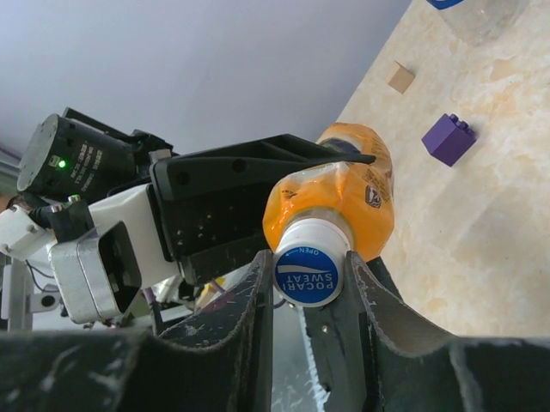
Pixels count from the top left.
Packing a shelf left to right in the order shown in the photo, does the purple cube at (x=448, y=139) go in after or before the bottle at (x=329, y=210)?
A) after
B) before
A) after
Using top-left origin pixel coordinates, which of the purple cube at (x=448, y=139) or the bottle at (x=329, y=210) has the minimum vertical coordinate?
A) the bottle
B) the purple cube
B) the purple cube
Sweeping your eyes right to left across the picture, which one do you see second, the bottle at (x=329, y=210) or the purple cube at (x=448, y=139)?
A) the bottle
B) the purple cube
A) the bottle
